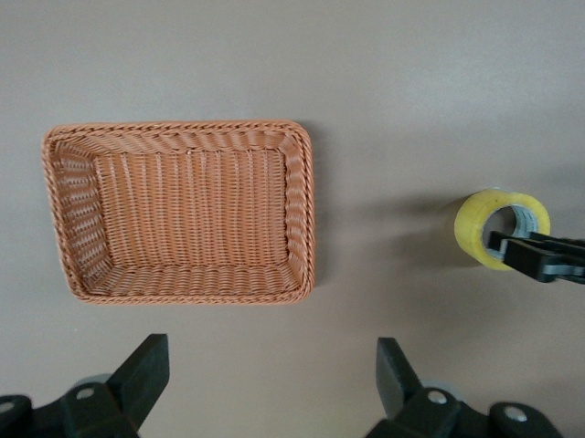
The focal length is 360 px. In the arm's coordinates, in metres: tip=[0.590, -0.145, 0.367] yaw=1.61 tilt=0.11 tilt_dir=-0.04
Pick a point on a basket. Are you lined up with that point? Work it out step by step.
Basket: pixel (306, 220)
Going straight down, the gripper lands at: (290, 218)
Offset right in the picture ≈ 0.023 m
Offset up in the picture ≈ 0.005 m
Picture right, in the arm's axes = (cos(yaw), sin(yaw)) = (cos(1.61), sin(1.61)) = (-0.039, 0.999)
Picture up, in the arm's axes = (-sin(yaw), cos(yaw)) = (-0.999, -0.039)
Move = offset right × picture right + offset up × picture up = 0.023 × (-0.039, 0.999) + 0.005 × (-0.999, -0.039) = (-0.006, 0.023) m
Goal = tip + move = (0.590, -0.145) + (-0.006, 0.023) = (0.584, -0.122) m
Distance to move = √((-0.006)² + 0.023²) = 0.024 m
Lined up (within 0.02 m)? 0.024 ≥ 0.02, so no
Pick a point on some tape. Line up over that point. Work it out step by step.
Tape: pixel (475, 224)
Going straight down, the gripper lands at: (290, 218)
Offset right in the picture ≈ 0.251 m
Offset up in the picture ≈ -0.007 m
Picture right, in the arm's axes = (cos(yaw), sin(yaw)) = (cos(1.61), sin(1.61)) = (-0.039, 0.999)
Picture up, in the arm's axes = (-sin(yaw), cos(yaw)) = (-0.999, -0.039)
Move = offset right × picture right + offset up × picture up = 0.251 × (-0.039, 0.999) + (-0.007) × (-0.999, -0.039) = (-0.003, 0.251) m
Goal = tip + move = (0.590, -0.145) + (-0.003, 0.251) = (0.587, 0.106) m
Distance to move = √((-0.003)² + 0.251²) = 0.251 m
Lined up before the move (within 0.02 m)? 0.251 ≥ 0.02, so no
